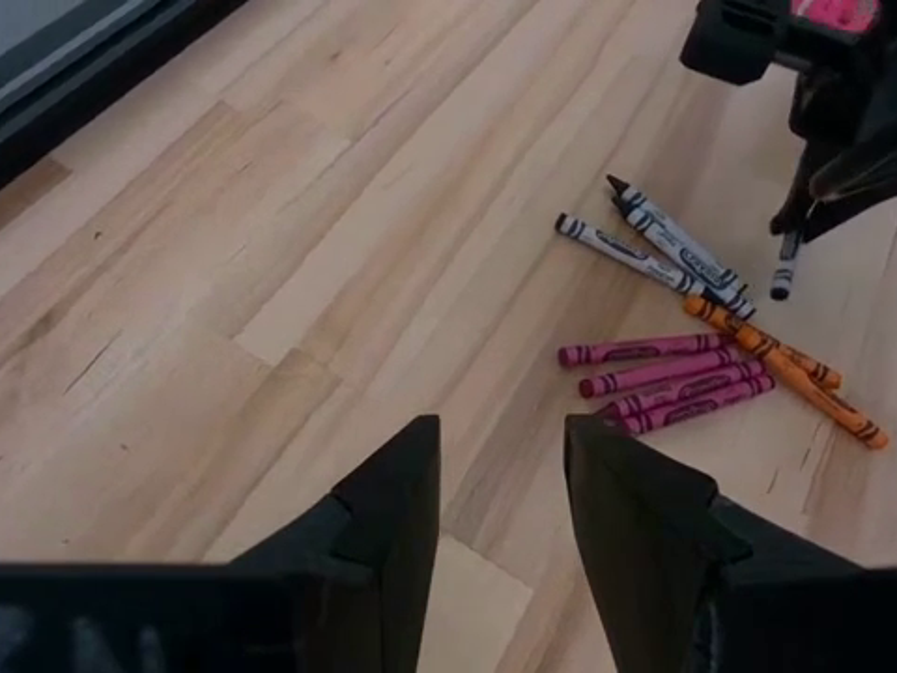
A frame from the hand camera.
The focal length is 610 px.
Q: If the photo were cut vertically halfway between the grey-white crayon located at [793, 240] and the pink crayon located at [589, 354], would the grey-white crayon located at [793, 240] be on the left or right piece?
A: right
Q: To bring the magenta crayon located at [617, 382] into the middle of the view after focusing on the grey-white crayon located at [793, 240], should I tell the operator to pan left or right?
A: left
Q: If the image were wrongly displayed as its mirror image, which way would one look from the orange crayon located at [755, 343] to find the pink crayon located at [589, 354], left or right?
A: right
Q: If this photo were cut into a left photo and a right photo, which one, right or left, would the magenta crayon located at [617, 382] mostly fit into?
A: right
